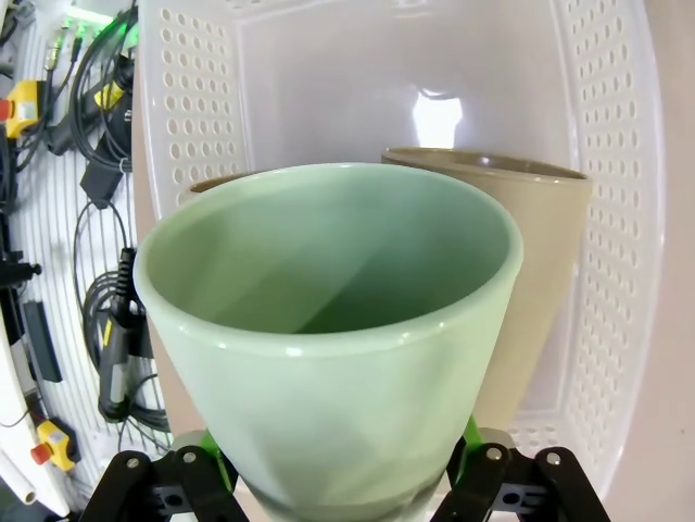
Along the depth axis, point column 518, row 65 lies beyond point column 252, row 470 by 10.3 centimeters.
